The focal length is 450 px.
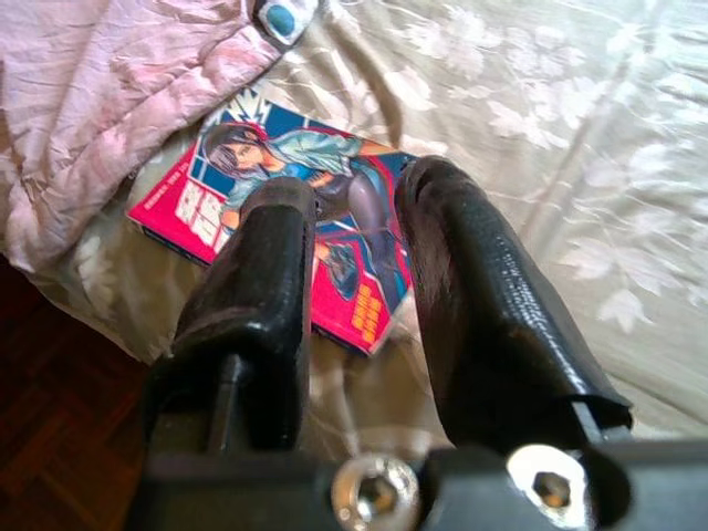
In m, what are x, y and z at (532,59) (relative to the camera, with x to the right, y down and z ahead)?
(0.173, -0.197, 0.422)

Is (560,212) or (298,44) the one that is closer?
(560,212)

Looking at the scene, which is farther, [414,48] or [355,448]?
[414,48]

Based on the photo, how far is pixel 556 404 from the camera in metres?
0.072

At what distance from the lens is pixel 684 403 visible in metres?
0.268

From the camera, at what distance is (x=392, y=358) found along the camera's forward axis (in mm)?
286

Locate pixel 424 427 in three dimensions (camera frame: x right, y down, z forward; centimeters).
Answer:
(4.5, 10.4, 27.8)

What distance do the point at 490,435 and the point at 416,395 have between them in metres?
0.202

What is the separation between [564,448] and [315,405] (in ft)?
0.761

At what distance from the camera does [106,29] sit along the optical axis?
0.400 metres

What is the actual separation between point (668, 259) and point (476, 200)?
0.312 meters

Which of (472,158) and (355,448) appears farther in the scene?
(472,158)

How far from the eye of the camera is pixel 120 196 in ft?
1.181

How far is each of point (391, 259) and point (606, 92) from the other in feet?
0.899

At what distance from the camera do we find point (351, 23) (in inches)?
17.77

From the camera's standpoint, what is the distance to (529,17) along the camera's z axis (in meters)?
0.454

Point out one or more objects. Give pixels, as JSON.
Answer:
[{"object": "book", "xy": [302, 174]}]

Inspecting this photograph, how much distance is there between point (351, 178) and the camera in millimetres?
343
